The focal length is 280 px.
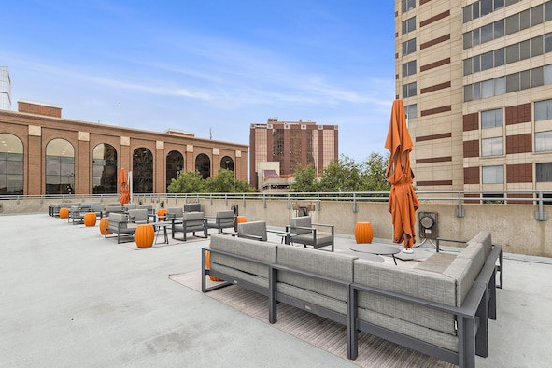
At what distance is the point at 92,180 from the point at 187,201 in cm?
2698

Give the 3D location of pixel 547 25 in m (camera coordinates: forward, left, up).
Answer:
(23.79, -22.96, 13.41)

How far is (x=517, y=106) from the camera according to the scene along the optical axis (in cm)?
2524

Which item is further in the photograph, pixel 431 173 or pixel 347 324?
pixel 431 173

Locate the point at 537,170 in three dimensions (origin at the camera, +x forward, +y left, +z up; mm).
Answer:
(24376, -22547, 1186)

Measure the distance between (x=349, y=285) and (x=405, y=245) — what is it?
3998mm

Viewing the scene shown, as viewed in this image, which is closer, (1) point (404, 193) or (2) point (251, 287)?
(2) point (251, 287)

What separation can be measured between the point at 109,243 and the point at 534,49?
35.1m

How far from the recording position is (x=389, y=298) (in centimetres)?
269

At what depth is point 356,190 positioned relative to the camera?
1354 inches

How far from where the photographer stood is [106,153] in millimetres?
39773

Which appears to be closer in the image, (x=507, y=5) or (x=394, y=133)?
(x=394, y=133)

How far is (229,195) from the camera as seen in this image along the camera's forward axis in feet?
56.5

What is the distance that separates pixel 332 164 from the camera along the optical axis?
3798 centimetres

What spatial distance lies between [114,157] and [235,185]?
18.6 meters

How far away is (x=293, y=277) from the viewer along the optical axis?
352cm

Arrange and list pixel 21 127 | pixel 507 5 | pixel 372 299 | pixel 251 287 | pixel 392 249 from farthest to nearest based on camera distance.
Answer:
1. pixel 21 127
2. pixel 507 5
3. pixel 392 249
4. pixel 251 287
5. pixel 372 299

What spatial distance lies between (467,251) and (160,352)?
370 centimetres

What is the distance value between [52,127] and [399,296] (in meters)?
44.9

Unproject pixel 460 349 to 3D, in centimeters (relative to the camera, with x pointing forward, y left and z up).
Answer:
(226, -148, -132)

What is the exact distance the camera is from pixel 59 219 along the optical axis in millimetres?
19344

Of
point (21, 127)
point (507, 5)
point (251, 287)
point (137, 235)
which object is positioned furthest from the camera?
point (21, 127)

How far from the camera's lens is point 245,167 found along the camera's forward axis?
194 ft
